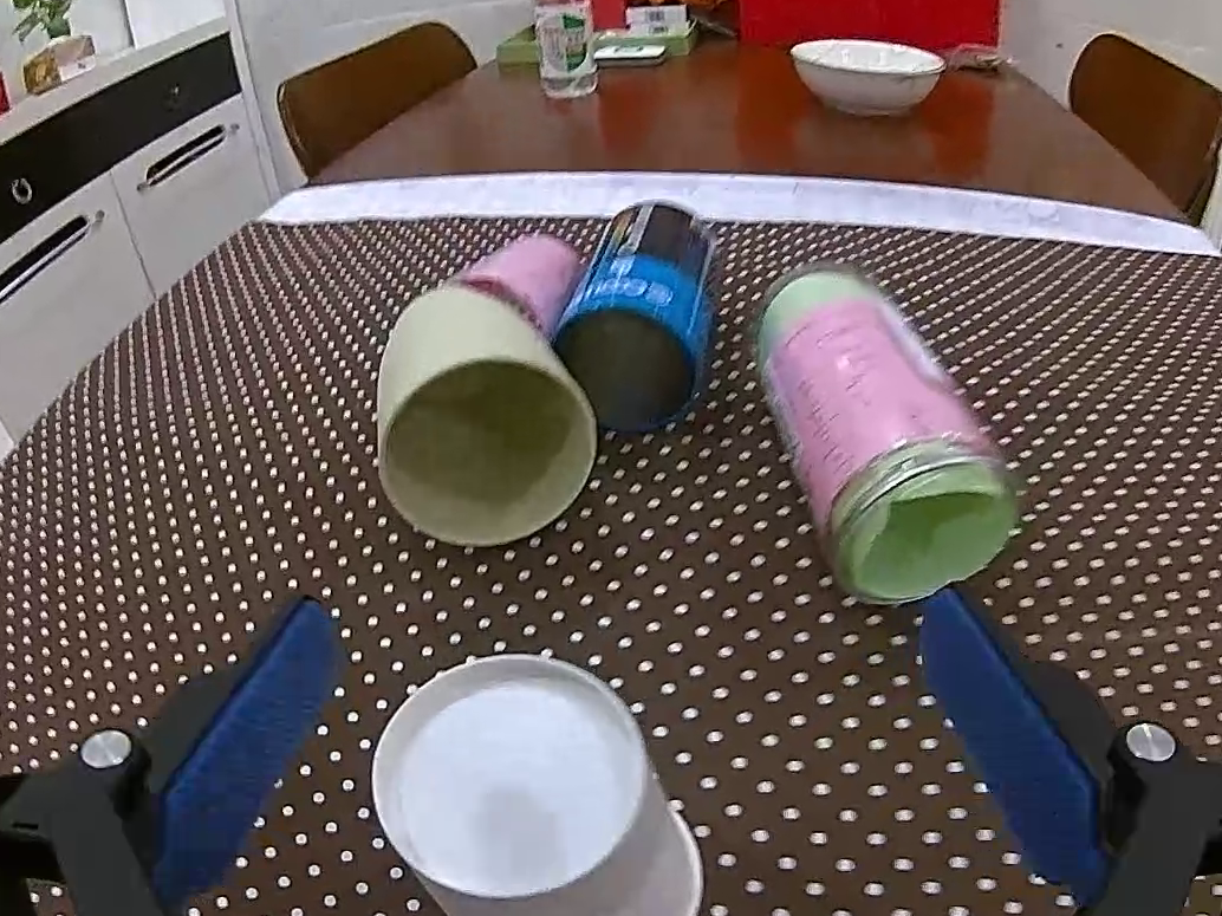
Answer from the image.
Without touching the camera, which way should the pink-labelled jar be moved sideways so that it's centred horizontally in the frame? Left.
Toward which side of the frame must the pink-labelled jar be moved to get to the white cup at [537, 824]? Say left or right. Left.
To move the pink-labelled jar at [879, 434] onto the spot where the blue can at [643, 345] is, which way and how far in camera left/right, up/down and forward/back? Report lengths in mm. 74 millimeters left, then 32 millimeters up, then 78 millimeters forward.
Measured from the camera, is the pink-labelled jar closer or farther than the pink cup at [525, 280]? Closer.
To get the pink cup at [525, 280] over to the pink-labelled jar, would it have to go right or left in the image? Right.
